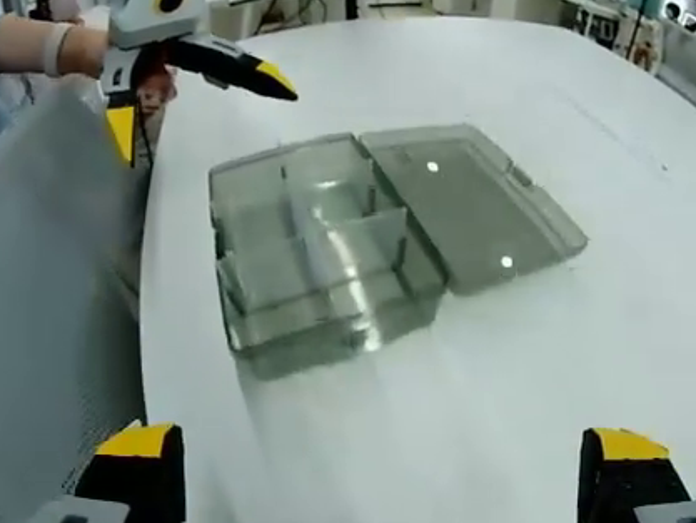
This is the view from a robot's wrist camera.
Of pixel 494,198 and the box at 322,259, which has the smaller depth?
the box at 322,259
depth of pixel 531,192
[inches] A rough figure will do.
9 in
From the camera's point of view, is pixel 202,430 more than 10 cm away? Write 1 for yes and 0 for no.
1
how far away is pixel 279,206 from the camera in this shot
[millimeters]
283 mm
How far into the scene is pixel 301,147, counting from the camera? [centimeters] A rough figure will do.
26 cm
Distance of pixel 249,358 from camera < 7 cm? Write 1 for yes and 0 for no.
0
